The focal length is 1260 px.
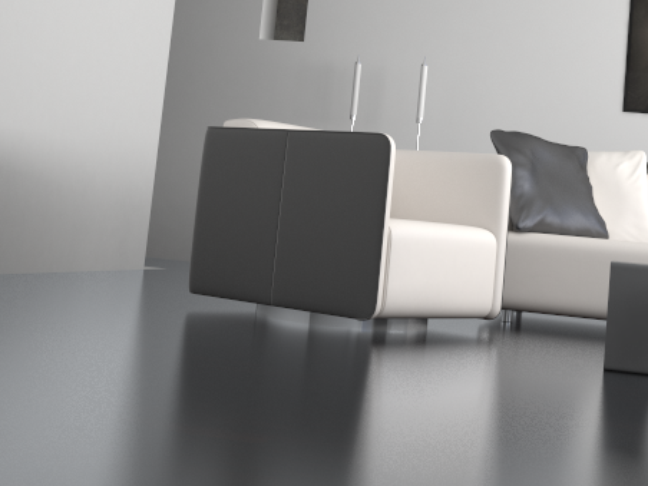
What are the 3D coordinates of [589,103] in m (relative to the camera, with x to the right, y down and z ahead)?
(1.63, -0.84, 7.64)

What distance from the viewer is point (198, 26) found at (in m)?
8.37

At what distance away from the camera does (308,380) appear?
2.93m

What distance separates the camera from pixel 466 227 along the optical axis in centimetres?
456

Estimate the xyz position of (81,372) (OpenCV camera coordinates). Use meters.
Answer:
(-0.51, 0.26, 2.74)

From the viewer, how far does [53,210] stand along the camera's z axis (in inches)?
232

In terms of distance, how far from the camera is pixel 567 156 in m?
5.62

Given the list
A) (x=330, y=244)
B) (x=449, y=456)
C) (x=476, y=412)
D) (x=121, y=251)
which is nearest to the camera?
(x=449, y=456)

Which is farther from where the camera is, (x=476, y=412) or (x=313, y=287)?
(x=313, y=287)

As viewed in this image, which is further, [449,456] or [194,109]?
[194,109]

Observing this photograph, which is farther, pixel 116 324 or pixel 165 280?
pixel 165 280

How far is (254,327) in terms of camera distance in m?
4.11

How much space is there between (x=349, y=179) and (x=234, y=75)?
4208 millimetres

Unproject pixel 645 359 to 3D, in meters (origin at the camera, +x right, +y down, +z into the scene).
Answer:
(0.94, 0.33, 3.71)

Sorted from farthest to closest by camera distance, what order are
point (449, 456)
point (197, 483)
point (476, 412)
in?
1. point (476, 412)
2. point (449, 456)
3. point (197, 483)

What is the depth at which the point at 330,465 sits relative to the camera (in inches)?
77.5

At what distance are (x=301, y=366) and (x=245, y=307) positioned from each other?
1741 mm

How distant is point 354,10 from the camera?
806cm

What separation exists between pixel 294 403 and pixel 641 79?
552 cm

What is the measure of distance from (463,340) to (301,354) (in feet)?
3.37

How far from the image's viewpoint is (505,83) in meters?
7.78

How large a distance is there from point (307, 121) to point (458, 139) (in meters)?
0.99

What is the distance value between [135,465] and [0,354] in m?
1.15
